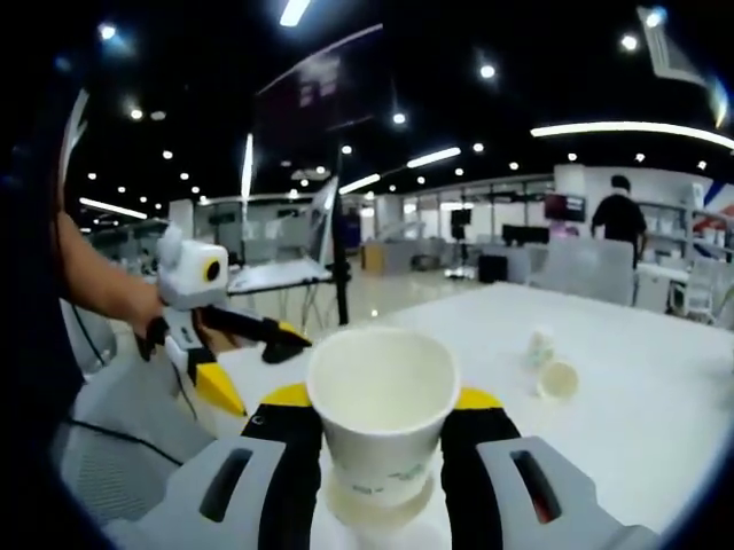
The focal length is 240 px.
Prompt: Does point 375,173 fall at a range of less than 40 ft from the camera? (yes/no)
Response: yes

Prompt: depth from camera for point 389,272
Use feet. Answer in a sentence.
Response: Point 389,272 sits about 19.2 ft away.

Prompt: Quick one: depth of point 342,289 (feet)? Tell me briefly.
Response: Maybe 2.6 ft.

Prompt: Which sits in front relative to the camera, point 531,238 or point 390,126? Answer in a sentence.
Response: Point 390,126 sits closer.

